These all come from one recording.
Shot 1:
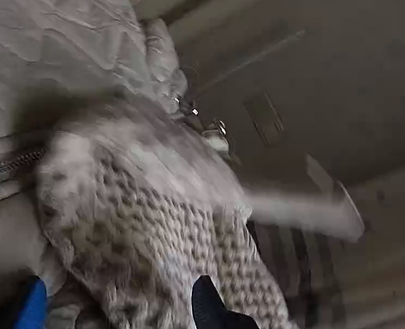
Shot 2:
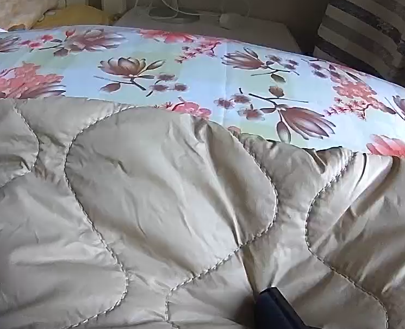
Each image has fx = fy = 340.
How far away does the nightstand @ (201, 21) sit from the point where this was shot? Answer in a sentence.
The nightstand @ (201, 21) sits about 0.924m away.

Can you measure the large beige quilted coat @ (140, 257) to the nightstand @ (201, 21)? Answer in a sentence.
I'd say 0.927m.

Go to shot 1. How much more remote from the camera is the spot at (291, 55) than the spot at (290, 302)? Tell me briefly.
Roughly 0.359m farther from the camera.

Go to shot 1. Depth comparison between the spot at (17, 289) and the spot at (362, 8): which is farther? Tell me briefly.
The spot at (362, 8), by depth.

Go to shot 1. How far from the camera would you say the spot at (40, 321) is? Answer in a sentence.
The camera is 0.088m from the spot at (40, 321).

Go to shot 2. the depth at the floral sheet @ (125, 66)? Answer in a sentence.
Its depth is about 0.336m.

